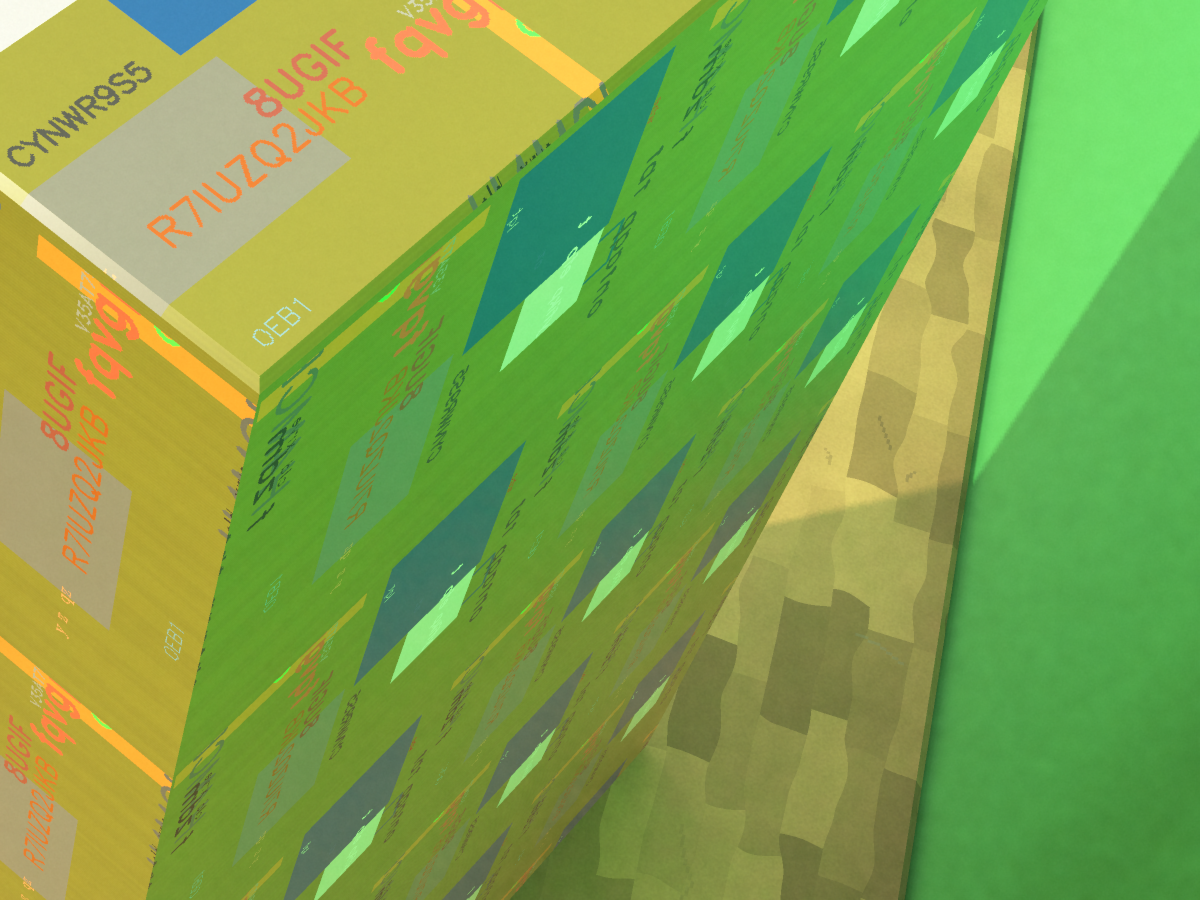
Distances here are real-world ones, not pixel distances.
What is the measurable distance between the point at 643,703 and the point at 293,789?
22.1 centimetres

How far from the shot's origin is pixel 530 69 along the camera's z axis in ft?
0.70

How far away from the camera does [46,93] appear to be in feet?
0.66

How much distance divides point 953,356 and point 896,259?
0.775 feet

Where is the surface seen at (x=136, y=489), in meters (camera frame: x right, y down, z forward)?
(-0.038, 0.003, 0.211)

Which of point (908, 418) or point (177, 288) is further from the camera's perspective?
point (908, 418)

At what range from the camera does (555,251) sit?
23.4 cm

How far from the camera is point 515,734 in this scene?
1.296 ft

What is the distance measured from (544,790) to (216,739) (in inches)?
8.81

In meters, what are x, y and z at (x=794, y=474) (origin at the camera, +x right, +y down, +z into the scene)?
(0.046, 0.006, 0.608)

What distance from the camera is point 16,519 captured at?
0.23 m

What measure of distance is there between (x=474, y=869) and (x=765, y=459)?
3.61 inches

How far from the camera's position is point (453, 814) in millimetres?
395

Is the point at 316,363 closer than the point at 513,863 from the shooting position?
Yes

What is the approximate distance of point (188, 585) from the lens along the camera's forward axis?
0.22m

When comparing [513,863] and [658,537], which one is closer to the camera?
[658,537]

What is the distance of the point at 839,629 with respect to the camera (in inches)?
23.07

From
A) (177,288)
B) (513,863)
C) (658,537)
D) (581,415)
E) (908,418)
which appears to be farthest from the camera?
(908,418)

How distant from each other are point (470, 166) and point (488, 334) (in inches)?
1.14

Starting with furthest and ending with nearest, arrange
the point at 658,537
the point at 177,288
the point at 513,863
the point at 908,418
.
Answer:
the point at 908,418 > the point at 513,863 > the point at 658,537 > the point at 177,288

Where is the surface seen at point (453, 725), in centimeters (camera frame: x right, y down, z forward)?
(-2.0, 3.7, 34.6)

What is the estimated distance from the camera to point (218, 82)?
0.21 metres

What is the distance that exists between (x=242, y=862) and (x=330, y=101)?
0.371ft
